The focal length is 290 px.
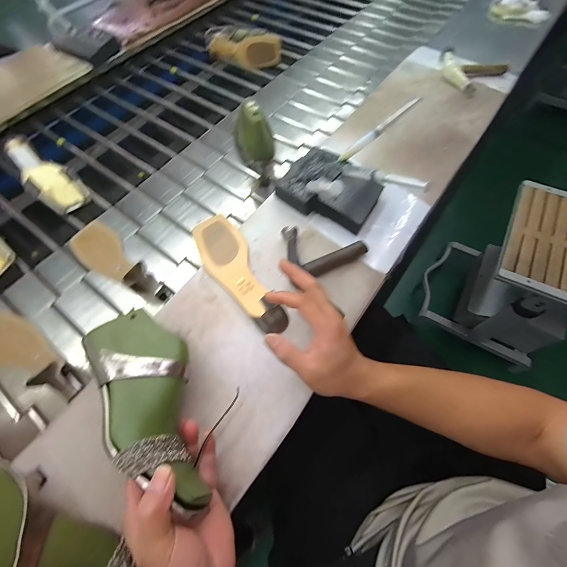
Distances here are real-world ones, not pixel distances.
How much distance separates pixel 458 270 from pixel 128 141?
4.052 ft

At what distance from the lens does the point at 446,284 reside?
119.9 centimetres

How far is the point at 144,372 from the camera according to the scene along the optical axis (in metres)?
0.312

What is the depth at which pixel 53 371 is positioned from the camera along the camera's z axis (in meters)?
0.417

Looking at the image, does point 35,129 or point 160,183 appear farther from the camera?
point 35,129

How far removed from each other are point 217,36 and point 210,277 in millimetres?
798

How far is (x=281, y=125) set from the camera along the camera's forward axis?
2.356ft

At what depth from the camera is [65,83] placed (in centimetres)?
77.8

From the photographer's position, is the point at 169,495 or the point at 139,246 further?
the point at 139,246

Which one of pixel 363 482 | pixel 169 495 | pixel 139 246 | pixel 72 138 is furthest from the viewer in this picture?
pixel 72 138

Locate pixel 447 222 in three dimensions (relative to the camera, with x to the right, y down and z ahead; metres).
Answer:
(0.653, -0.243, 1.152)

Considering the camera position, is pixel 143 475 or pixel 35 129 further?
pixel 35 129

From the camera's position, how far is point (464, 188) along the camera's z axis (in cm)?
103.9

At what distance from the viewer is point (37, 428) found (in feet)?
1.374

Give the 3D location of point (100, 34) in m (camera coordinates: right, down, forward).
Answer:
(-0.511, -0.696, 0.807)

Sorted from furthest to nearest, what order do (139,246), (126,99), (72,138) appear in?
(126,99), (72,138), (139,246)

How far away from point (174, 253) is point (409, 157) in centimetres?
50.3

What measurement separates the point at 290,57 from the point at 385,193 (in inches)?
25.17

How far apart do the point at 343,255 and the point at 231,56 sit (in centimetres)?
77.9

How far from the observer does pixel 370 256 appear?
462 millimetres

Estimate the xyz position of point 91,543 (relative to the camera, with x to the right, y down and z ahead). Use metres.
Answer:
(-0.195, 0.264, 0.293)

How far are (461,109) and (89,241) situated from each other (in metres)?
0.807

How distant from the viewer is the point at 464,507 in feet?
1.071
